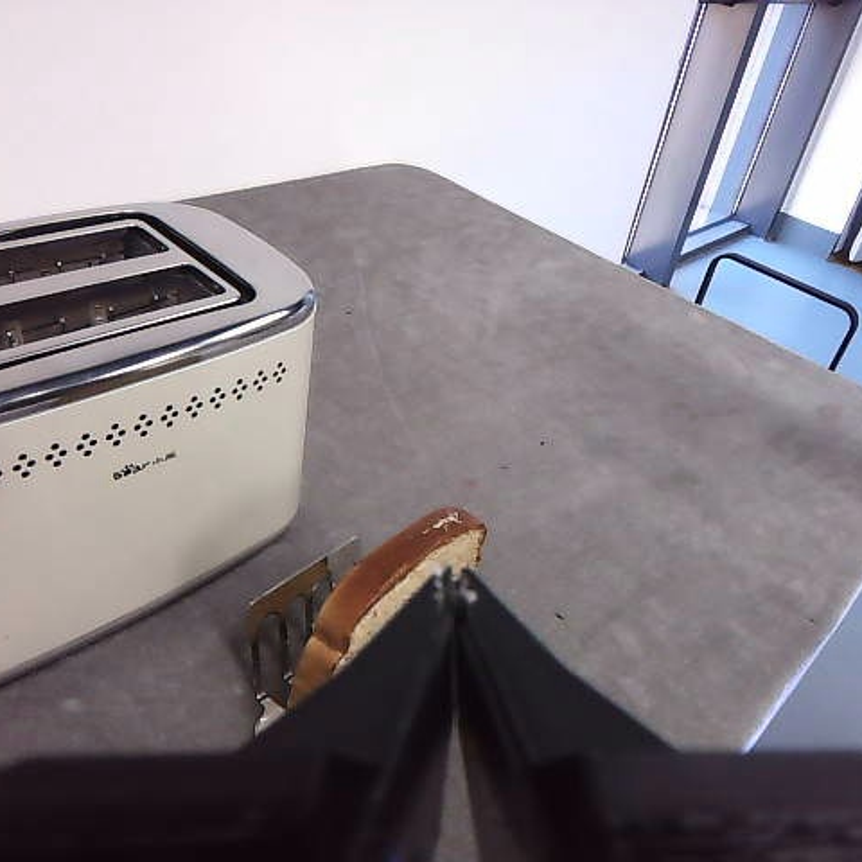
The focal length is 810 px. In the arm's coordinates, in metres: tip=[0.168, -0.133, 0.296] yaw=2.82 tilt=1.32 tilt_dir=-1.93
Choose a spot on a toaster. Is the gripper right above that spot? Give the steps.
Toaster: pixel (83, 483)
Where the gripper would land: below the picture
Error right in the picture ≈ -0.145 m
Error up in the picture ≈ 0.196 m
Picture right, in the arm's axes = (cos(yaw), sin(yaw)) = (cos(2.82), sin(2.82)) = (-0.949, 0.316)
Picture up, in the arm's axes = (-sin(yaw), cos(yaw)) = (-0.316, -0.949)
Move = error right * picture right + error up * picture up = -0.145 * (-0.949, 0.316) + 0.196 * (-0.316, -0.949) = (0.076, -0.232) m
New position = tip + move = (0.168, -0.133) + (0.076, -0.232) = (0.244, -0.365) m
Distance to move = sqrt(0.076^2 + (-0.232)^2) = 0.244 m
Lined up (within 0.02 m)? 0.244 >= 0.02, so no
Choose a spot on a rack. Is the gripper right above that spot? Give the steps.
Rack: pixel (290, 618)
Where the gripper would land: below the picture
Error right in the picture ≈ -0.056 m
Error up in the picture ≈ 0.235 m
Picture right, in the arm's axes = (cos(yaw), sin(yaw)) = (cos(2.82), sin(2.82)) = (-0.949, 0.316)
Picture up, in the arm's axes = (-sin(yaw), cos(yaw)) = (-0.316, -0.949)
Move = error right * picture right + error up * picture up = -0.056 * (-0.949, 0.316) + 0.235 * (-0.316, -0.949) = (-0.021, -0.241) m
New position = tip + move = (0.168, -0.133) + (-0.021, -0.241) = (0.147, -0.374) m
Distance to move = sqrt((-0.021)^2 + (-0.241)^2) = 0.242 m
Lined up (within 0.02 m)? 0.242 >= 0.02, so no
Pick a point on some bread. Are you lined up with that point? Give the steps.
Bread: pixel (395, 575)
Where the gripper would land: below the picture
Error right in the picture ≈ -0.002 m
Error up in the picture ≈ 0.151 m
Picture right, in the arm's axes = (cos(yaw), sin(yaw)) = (cos(2.82), sin(2.82)) = (-0.949, 0.316)
Picture up, in the arm's axes = (-sin(yaw), cos(yaw)) = (-0.316, -0.949)
Move = error right * picture right + error up * picture up = -0.002 * (-0.949, 0.316) + 0.151 * (-0.316, -0.949) = (-0.046, -0.144) m
New position = tip + move = (0.168, -0.133) + (-0.046, -0.144) = (0.122, -0.277) m
Distance to move = sqrt((-0.046)^2 + (-0.144)^2) = 0.151 m
Lined up (within 0.02 m)? 0.151 >= 0.02, so no
